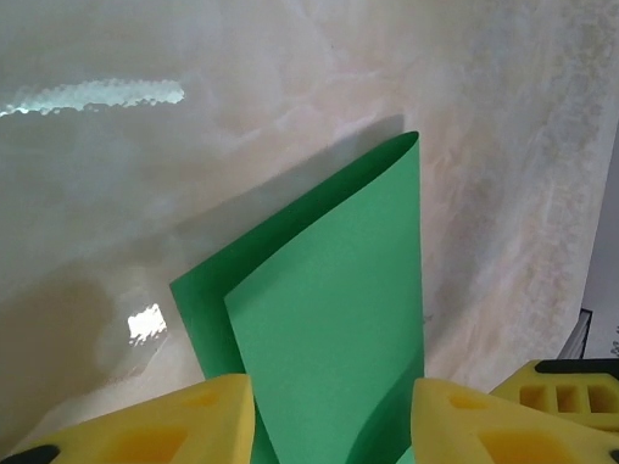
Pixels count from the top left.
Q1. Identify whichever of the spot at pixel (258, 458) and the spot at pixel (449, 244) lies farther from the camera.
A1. the spot at pixel (449, 244)

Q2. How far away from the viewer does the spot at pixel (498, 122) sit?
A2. 22.6 cm

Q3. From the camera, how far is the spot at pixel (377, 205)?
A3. 14.5 cm

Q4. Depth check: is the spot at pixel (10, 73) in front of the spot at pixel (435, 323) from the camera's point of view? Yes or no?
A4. yes

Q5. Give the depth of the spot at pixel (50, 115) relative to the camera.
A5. 7.6 cm

